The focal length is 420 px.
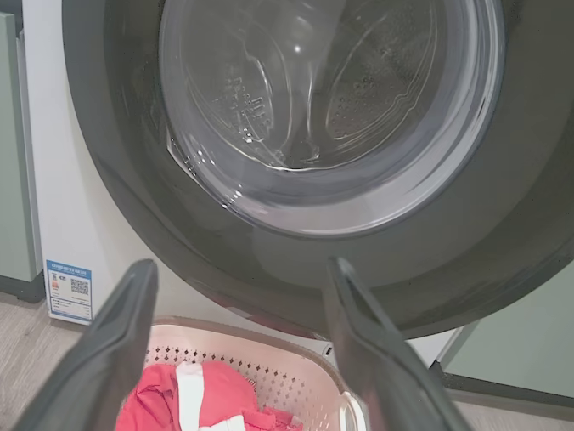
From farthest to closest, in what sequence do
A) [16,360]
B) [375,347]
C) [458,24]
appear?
[16,360] → [458,24] → [375,347]

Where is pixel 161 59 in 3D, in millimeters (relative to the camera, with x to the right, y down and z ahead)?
(-134, -168, 450)

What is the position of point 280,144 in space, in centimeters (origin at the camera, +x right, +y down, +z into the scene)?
(-0.8, -8.7, 52.2)

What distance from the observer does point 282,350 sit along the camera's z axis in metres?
0.557

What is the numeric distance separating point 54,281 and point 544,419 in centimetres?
90.9

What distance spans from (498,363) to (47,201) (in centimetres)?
72.3

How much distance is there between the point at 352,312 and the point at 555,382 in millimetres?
790

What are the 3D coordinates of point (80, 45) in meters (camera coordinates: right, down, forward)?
(-0.204, -0.169, 0.406)

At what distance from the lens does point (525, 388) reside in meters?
0.714

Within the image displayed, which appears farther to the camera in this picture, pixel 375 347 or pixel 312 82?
pixel 312 82

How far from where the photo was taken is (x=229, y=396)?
1.634ft

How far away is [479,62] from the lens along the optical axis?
431 millimetres

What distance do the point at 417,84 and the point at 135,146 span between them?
1.032 feet

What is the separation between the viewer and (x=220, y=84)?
19.30 inches

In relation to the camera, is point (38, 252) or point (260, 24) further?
point (38, 252)

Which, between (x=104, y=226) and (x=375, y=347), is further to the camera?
(x=104, y=226)

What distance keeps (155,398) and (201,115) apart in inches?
15.02

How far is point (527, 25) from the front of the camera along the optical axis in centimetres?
39.3

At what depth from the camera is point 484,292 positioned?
1.230 feet

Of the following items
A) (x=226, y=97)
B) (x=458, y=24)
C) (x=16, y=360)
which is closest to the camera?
(x=458, y=24)

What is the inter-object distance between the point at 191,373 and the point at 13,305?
409mm

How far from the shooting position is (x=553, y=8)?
376 mm

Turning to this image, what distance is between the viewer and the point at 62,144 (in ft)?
1.619
